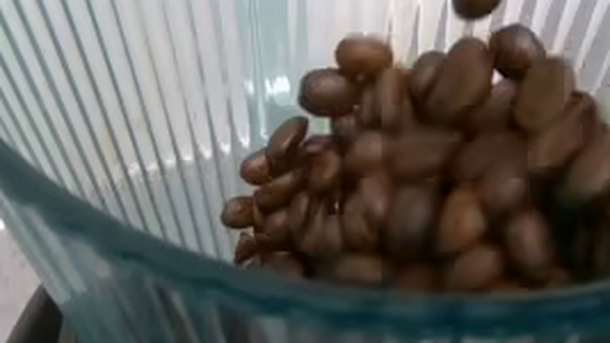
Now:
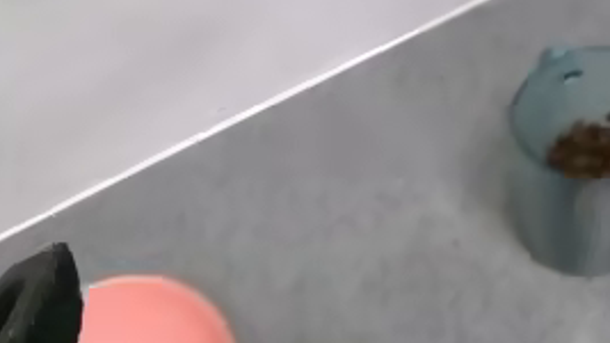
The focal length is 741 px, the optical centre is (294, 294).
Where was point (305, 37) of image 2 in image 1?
out of view
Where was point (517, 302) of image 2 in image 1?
out of view
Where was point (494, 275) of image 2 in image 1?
out of view
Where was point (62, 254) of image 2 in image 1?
on the gripper
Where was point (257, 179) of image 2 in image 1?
out of view
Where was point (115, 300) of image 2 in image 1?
out of view
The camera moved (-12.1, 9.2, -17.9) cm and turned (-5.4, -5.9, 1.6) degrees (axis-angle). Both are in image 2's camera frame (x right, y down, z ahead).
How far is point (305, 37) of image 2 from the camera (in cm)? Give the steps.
Match in image 1: out of view, so can't triangulate
Depth ≈ 53.0 cm
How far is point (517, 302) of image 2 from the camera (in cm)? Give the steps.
Match in image 1: out of view, so can't triangulate
Depth ≈ 43.9 cm
